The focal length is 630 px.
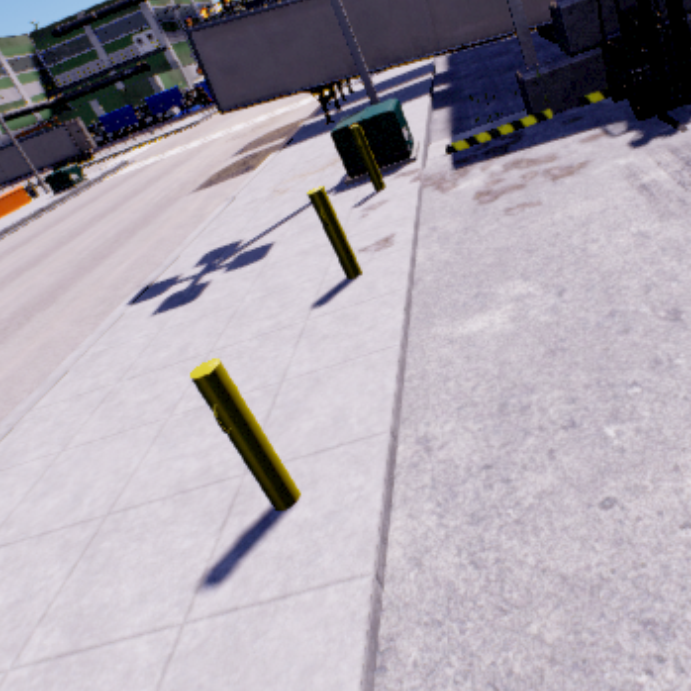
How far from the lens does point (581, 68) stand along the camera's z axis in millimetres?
11200

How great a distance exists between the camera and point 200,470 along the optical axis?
569 cm

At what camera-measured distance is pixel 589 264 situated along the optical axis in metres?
6.06

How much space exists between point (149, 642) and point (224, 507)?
3.44ft

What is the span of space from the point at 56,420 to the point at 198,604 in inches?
177

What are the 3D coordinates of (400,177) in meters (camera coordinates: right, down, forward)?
(1.06, -3.12, 11.45)

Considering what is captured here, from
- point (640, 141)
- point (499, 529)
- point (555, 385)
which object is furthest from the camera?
point (640, 141)

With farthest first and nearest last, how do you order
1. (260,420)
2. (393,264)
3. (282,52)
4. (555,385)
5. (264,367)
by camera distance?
(282,52) → (393,264) → (264,367) → (260,420) → (555,385)

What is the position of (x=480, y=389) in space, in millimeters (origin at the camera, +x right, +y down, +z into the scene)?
(1120, 348, 5122)

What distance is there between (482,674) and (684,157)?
266 inches

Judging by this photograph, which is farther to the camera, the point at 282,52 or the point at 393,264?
the point at 282,52

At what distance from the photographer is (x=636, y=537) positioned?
334 cm

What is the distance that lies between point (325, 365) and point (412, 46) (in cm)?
1682

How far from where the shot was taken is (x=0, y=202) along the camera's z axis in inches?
1494

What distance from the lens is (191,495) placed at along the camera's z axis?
5.42 metres

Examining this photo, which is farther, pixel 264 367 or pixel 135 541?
pixel 264 367

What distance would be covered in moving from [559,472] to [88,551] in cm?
365

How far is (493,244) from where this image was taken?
7472 mm

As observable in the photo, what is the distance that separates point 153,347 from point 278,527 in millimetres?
4902

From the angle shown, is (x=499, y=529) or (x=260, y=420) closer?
(x=499, y=529)

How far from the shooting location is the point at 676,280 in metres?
5.16

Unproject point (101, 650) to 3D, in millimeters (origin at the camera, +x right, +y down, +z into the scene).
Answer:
(-1438, 1844, 4381)

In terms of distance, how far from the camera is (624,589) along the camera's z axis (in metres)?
3.14
